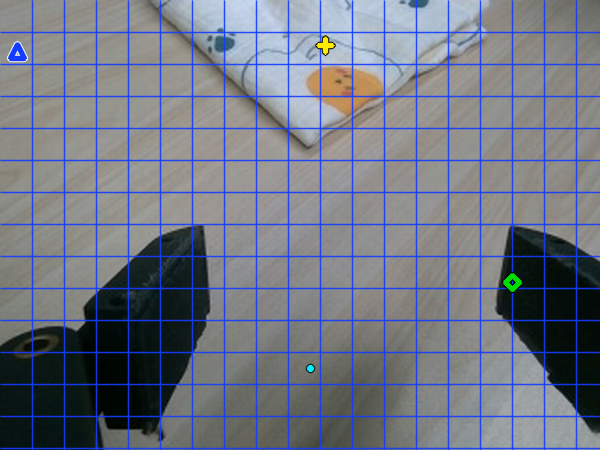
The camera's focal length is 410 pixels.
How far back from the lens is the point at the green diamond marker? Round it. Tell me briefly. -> Roughly 9 cm from the viewpoint.
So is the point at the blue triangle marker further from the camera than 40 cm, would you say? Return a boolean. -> False
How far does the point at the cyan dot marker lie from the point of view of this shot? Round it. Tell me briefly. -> Close to 13 cm.
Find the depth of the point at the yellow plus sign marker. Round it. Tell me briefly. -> Somewhere near 20 cm.
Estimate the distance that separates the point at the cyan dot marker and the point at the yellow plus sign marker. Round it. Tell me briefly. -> Best guess: 15 cm.
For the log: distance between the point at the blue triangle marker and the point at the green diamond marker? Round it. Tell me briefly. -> Roughly 24 cm.
